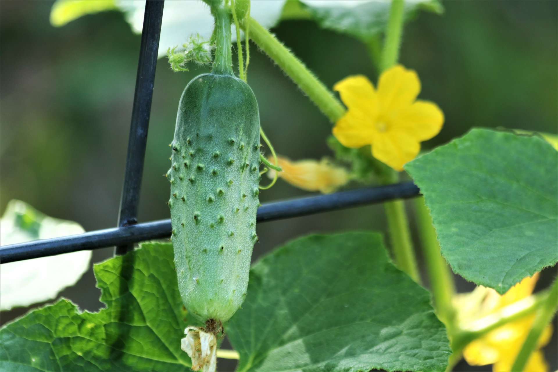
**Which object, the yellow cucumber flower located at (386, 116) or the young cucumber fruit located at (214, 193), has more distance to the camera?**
yellow cucumber flower

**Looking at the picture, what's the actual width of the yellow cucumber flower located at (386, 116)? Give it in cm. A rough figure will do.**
4

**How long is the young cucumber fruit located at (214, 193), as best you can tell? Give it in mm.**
83

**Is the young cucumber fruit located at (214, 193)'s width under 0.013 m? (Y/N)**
N

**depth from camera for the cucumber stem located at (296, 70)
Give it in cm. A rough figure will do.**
34

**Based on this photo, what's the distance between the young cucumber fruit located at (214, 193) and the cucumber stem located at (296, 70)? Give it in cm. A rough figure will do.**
9

